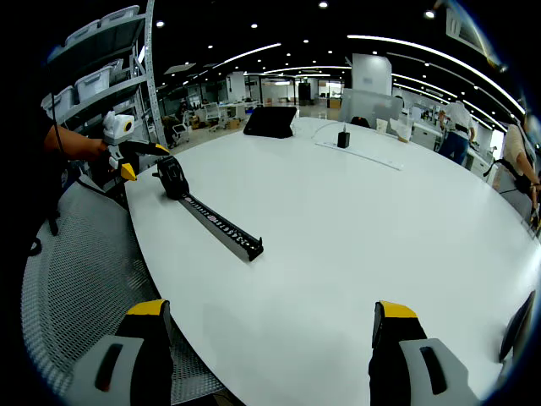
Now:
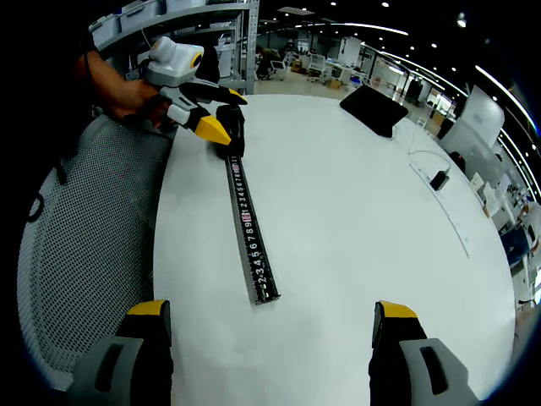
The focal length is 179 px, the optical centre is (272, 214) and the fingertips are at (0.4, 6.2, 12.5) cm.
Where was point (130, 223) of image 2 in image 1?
[120, 268]
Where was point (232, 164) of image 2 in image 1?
[185, 198]
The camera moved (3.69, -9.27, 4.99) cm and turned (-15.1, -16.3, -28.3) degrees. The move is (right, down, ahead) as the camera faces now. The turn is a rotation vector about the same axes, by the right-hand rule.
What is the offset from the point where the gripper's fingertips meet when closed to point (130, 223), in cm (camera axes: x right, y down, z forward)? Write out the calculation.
Match in image 1: (120, 268)
Lens distortion: too large to triangulate
Estimated depth ≈ 19.5 cm
Right of the camera ≈ -19.9 cm
Down from the camera ≈ 1.2 cm
From the fingertips = (right, down, depth) - fingertips = (-19.9, 1.2, 19.5) - (0.4, 6.2, 12.5) = (-20.3, -5.0, 7.0) cm
If I closed now, would that point be between the fingertips? no
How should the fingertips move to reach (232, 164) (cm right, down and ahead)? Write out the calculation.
Match in image 1: (185, 198)
Lens distortion: too large to triangulate
Estimated depth ≈ 27.1 cm
Right of the camera ≈ -6.2 cm
Down from the camera ≈ -8.0 cm
From the fingertips = (right, down, depth) - fingertips = (-6.2, -8.0, 27.1) - (0.4, 6.2, 12.5) = (-6.6, -14.2, 14.6) cm
If I closed now, would that point be between the fingertips? no
